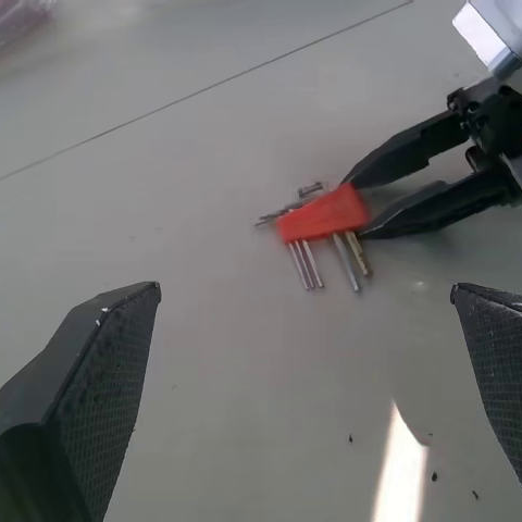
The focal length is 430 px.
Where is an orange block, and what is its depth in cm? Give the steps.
Location: (338, 211)
Edge pixels: (282, 240), (361, 200)
Size in pixels = √((361 - 282)² + (240 - 200)²) = 89 px
Actual size ≈ 4.9 cm
Depth = focal length · actual size / size in pixels = 430 · 4.9 / 89 = 23.7 cm
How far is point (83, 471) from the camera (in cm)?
6.3
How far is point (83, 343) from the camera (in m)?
0.067
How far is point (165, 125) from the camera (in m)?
0.302
